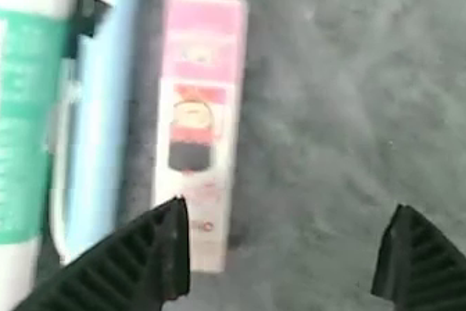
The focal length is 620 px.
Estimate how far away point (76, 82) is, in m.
0.135
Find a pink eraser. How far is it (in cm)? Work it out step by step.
Pixel: (205, 28)
Opposite edges: (156, 130), (237, 135)
Apparent span = sqrt((237 - 156)**2 + (135 - 130)**2) = 81 px
Real span ~ 1.8 cm
Depth = focal length * real span / apparent span = 620 * 1.8 / 81 = 13.8 cm
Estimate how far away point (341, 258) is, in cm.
15.2
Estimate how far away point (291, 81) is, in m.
0.145
